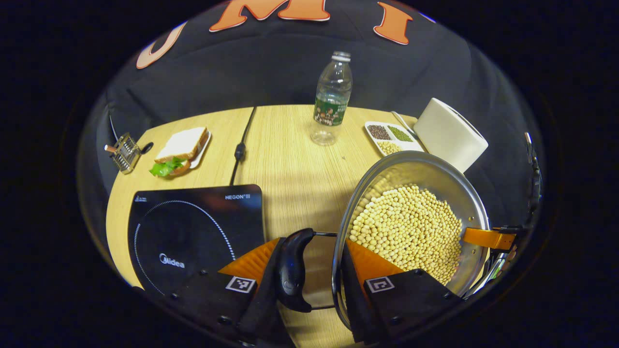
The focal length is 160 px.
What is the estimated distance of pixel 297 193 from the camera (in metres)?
0.27

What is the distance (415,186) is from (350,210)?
15.4cm

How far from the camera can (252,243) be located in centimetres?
16.1

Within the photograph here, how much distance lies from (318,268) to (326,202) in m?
0.13

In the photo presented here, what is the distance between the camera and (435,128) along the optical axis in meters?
0.35

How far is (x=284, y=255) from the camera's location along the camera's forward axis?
0.11 metres

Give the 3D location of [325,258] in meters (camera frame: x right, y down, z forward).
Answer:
(0.023, 0.133, 0.193)

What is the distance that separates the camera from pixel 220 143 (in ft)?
1.06

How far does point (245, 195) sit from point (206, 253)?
0.11m

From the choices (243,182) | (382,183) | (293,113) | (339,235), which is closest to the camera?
(339,235)

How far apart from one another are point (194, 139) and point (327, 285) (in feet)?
1.33

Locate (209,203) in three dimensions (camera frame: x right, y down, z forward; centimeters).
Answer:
(-14.3, 4.2, 18.6)

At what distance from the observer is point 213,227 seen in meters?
0.16

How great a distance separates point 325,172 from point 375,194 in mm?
128

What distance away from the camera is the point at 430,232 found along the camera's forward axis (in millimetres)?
175

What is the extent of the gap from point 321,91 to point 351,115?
0.28 metres

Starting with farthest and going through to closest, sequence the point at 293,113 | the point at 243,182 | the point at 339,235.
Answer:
the point at 293,113 → the point at 243,182 → the point at 339,235

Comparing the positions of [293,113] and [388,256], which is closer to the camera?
[388,256]

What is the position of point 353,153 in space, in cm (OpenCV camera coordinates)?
(10.3, -6.3, 34.9)

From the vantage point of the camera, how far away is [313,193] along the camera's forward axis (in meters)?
0.27

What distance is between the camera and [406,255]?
161mm

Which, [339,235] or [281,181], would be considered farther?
[281,181]

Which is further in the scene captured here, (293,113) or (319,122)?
(293,113)
